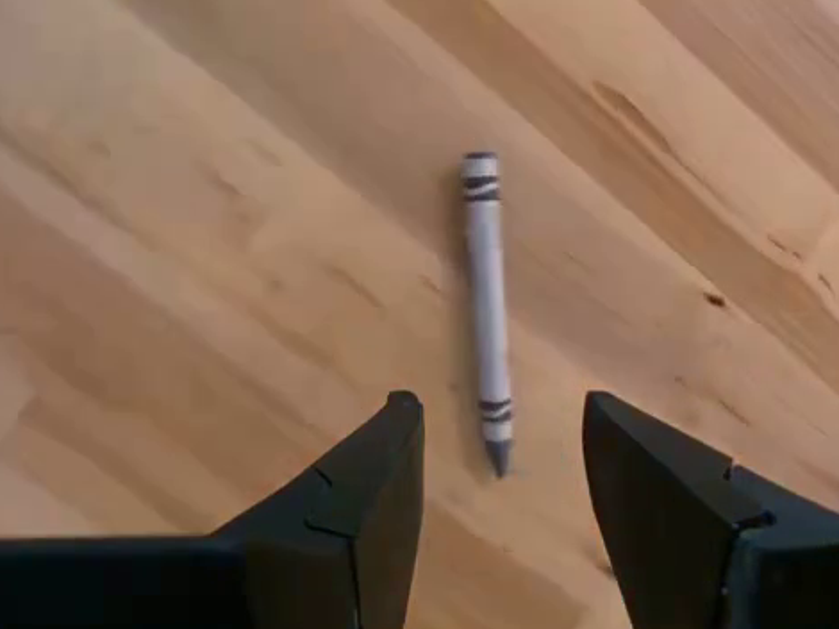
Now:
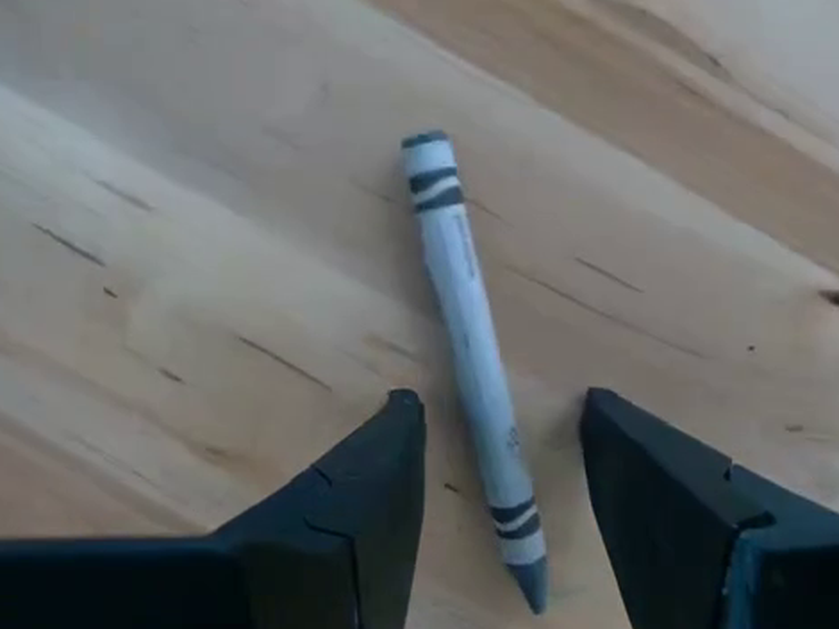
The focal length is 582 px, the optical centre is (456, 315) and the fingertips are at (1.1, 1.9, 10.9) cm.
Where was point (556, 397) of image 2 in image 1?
[533, 337]
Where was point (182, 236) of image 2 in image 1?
[301, 187]
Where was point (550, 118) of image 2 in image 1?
[560, 156]
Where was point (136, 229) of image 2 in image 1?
[268, 176]
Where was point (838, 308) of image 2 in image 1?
[713, 306]
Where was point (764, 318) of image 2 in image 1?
[669, 306]
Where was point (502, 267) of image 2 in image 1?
[514, 244]
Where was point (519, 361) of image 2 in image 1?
[513, 309]
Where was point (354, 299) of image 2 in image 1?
[410, 250]
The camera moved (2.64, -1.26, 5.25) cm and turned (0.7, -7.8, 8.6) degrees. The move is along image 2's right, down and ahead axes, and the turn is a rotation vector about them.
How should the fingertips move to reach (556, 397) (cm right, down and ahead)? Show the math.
Match in image 1: (533, 337)
Lens distortion: small
With the camera's turn undone = (533, 337) rotated by (-0.7, 7.8, -8.6) degrees = (618, 327)
Shift in y = 327 - 397 = -70 px
Pixels from centre = 327 - 315 = 12 px
Depth = (focal length · move down - pixels from centre · move ahead) / shift = (582 · (-1.26) - 12 · 5.25) / (-70) = (-733.32 - 63) / (-70) = -796.32 / (-70) = 11.4 cm
Right of the camera = (x - centre x) · depth / focal length = (556 - 456) · 11.4 / 582 = 2.0 cm
Down from the camera = (y - centre y) · depth / focal length = (397 - 315) · 11.4 / 582 = 1.6 cm
From the fingertips = (right, down, depth) - fingertips = (2.0, 1.6, 11.4) - (1.1, 1.9, 10.9) = (0.9, -0.3, 0.5) cm
Is that point where the fingertips would close? maybe
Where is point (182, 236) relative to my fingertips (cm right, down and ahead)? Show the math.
Match in image 1: (301, 187)
Lens distortion: small
With the camera's turn undone = (301, 187) rotated by (-0.7, 7.8, -8.6) degrees = (367, 216)
Shift in x = 367 - 182 = 185 px
Pixels from centre = 367 - 456 = -89 px
Depth = (focal length · move right - pixels from centre · move ahead) / shift = (582 · 2.64 - (-89) · 5.25) / 185 = (1536.48 - (-467.25)) / 185 = 2003.73 / 185 = 10.8 cm
Right of the camera = (x - centre x) · depth / focal length = (182 - 456) · 10.8 / 582 = -5.1 cm
Down from the camera = (y - centre y) · depth / focal length = (236 - 315) · 10.8 / 582 = -1.5 cm
From the fingertips = (right, down, depth) - fingertips = (-5.1, -1.5, 10.8) - (1.1, 1.9, 10.9) = (-6.2, -3.4, -0.1) cm
Is that point where the fingertips would close? no
